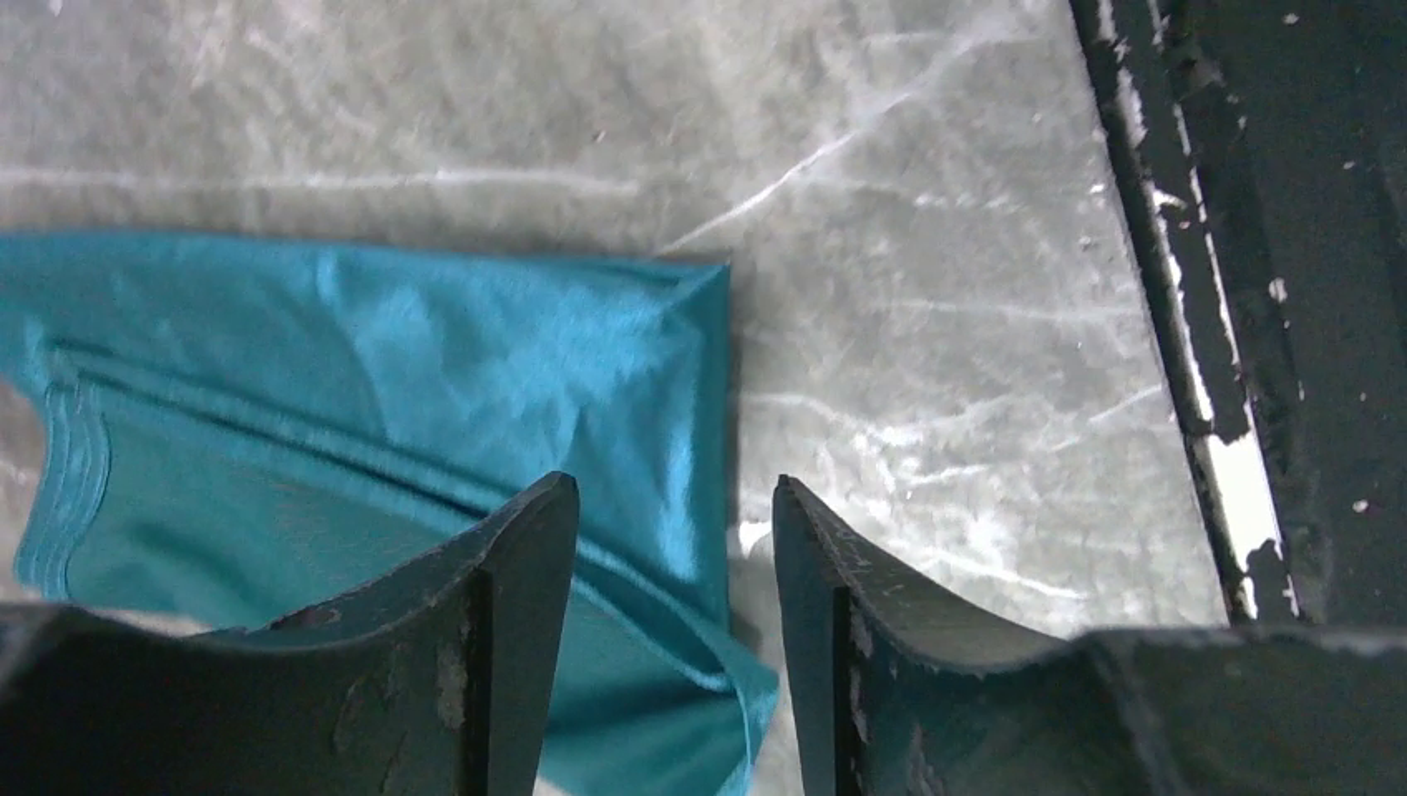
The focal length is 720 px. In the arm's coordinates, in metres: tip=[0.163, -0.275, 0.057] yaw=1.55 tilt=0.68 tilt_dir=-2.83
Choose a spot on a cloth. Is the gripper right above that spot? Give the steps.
Cloth: pixel (296, 393)
Where the gripper would land: (719, 432)
Error right in the image ≈ -0.135 m
Error up in the image ≈ 0.001 m
Image right, in the arm's axes = (cos(yaw), sin(yaw)) = (cos(1.55), sin(1.55)) = (0.021, 1.000)
Image up, in the arm's axes = (-sin(yaw), cos(yaw)) = (-1.000, 0.021)
Move = error right * image right + error up * image up = -0.135 * (0.021, 1.000) + 0.001 * (-1.000, 0.021) = (-0.004, -0.135) m
Target = tip + move = (0.163, -0.275) + (-0.004, -0.135) = (0.159, -0.410) m
Distance to move = sqrt((-0.004)^2 + (-0.135)^2) = 0.135 m
Lined up (within 0.02 m)? 0.135 >= 0.02, so no
